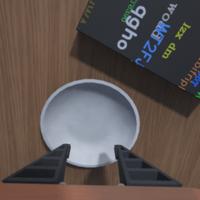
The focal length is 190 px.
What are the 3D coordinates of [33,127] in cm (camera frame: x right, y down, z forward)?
(-7.4, 3.1, 21.1)

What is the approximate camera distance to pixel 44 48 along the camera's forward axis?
0.182m

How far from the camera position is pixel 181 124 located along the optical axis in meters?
0.214

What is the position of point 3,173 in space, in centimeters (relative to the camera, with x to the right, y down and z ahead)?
(-12.2, 9.2, 23.2)

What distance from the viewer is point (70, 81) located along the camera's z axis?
0.636 feet

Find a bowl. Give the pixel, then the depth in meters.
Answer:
(90,121), 0.205 meters

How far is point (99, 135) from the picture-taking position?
211 millimetres

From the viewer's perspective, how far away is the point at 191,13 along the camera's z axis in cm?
15.3

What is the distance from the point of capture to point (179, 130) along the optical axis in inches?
8.52

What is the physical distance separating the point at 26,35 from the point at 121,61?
9.1cm

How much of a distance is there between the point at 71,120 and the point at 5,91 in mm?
74

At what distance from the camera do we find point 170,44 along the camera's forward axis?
0.161m

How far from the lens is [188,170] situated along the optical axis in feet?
0.773
